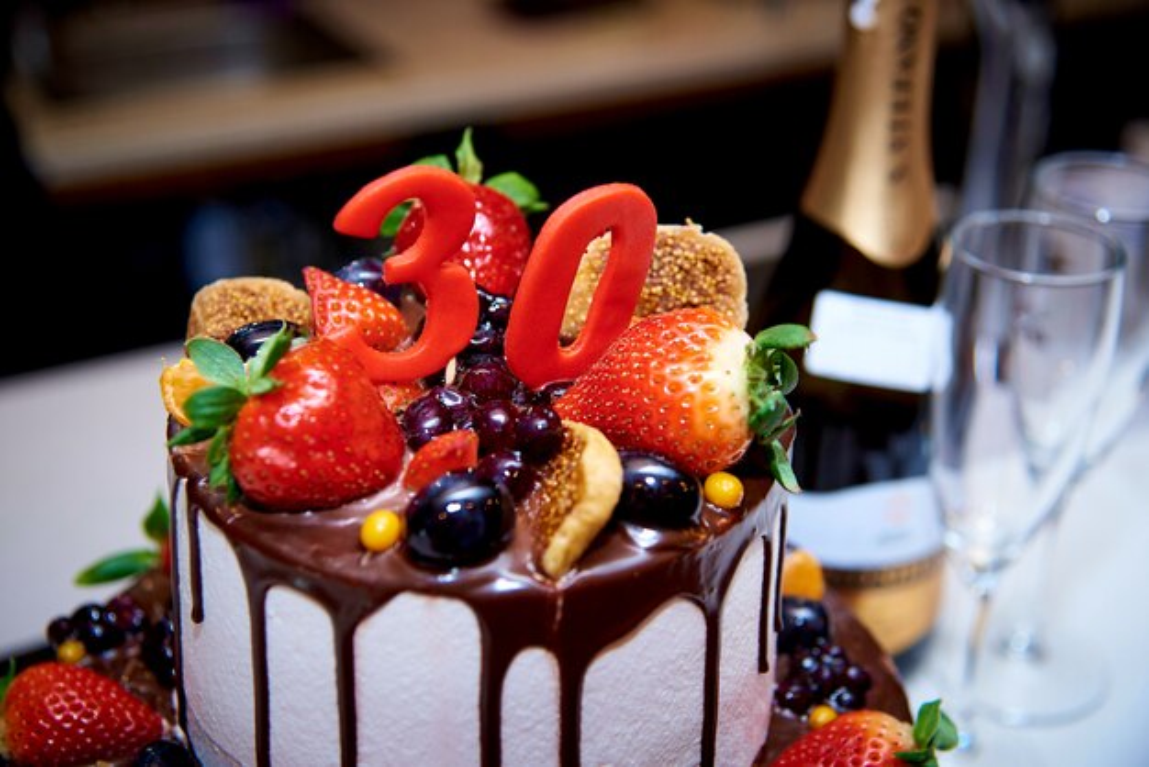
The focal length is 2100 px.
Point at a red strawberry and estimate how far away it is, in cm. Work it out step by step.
Pixel: (689, 389)
Edge pixels: (555, 402), (792, 386)
Apparent span = √((792 - 555)² + (402 - 386)²) = 238 px
Real span ≈ 5.8 cm
Distance from the camera = focal length × real span / apparent span = 2100 × 5.8 / 238 = 51.2 cm
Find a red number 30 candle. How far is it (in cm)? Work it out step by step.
Pixel: (560, 277)
Edge pixels: (525, 382), (632, 186)
Apparent span = √((632 - 525)² + (382 - 186)²) = 223 px
Real span ≈ 5.6 cm
Distance from the camera = focal length × real span / apparent span = 2100 × 5.6 / 223 = 52.7 cm
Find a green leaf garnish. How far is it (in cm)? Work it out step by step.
Pixel: (773, 393)
Edge pixels: (775, 325), (786, 489)
Apparent span = √((786 - 775)² + (489 - 325)²) = 164 px
Real span ≈ 4.0 cm
Distance from the camera = focal length × real span / apparent span = 2100 × 4.0 / 164 = 51.2 cm
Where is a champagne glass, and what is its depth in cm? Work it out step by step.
Pixel: (1014, 399)
Edge pixels: (964, 751), (1041, 217)
Apparent span = √((1041 - 964)² + (751 - 217)²) = 540 px
Real span ≈ 16.8 cm
Distance from the camera = focal length × real span / apparent span = 2100 × 16.8 / 540 = 65.3 cm
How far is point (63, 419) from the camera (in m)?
0.817
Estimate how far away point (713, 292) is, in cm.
56.7
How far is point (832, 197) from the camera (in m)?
0.728
